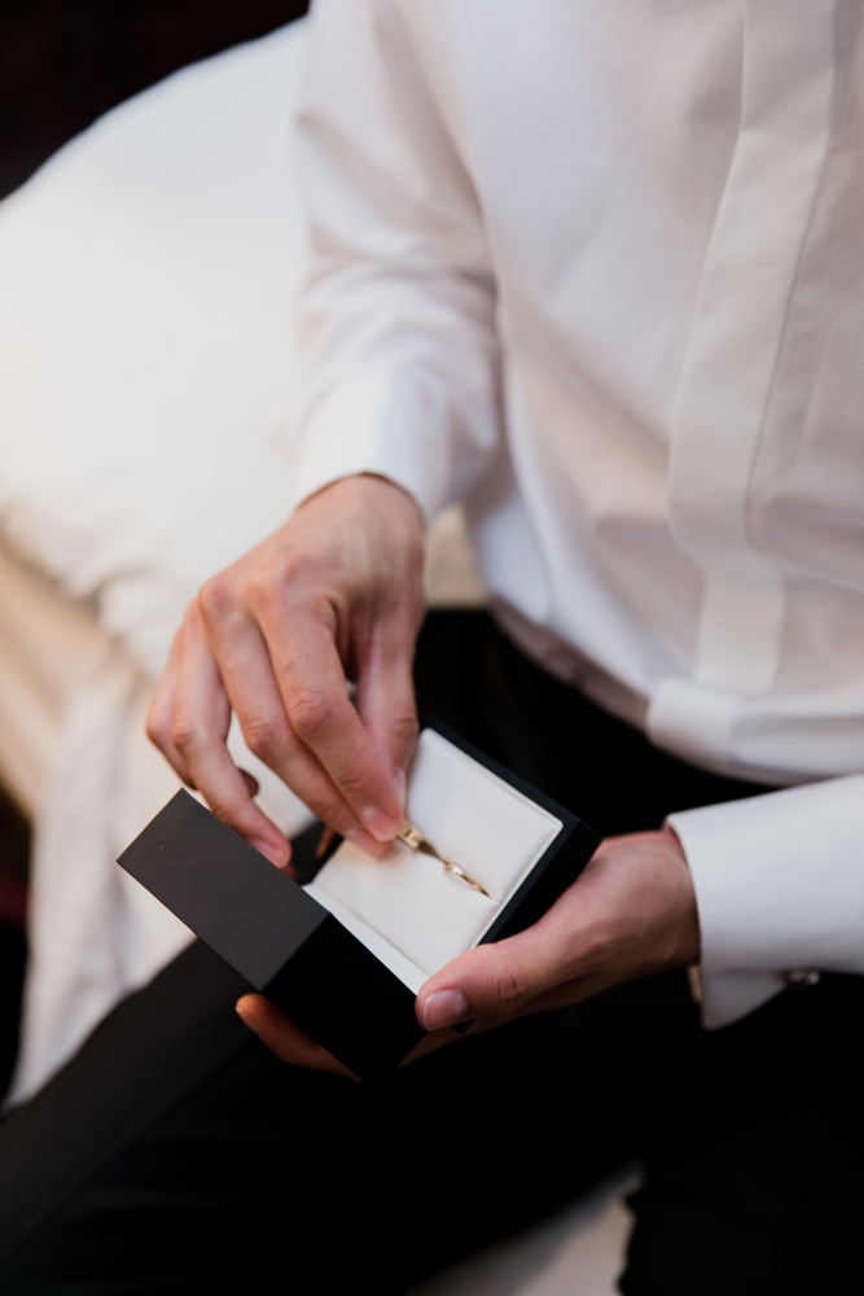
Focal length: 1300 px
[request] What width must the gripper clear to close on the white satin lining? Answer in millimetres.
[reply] 73
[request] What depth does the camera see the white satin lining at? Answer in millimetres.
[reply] 441
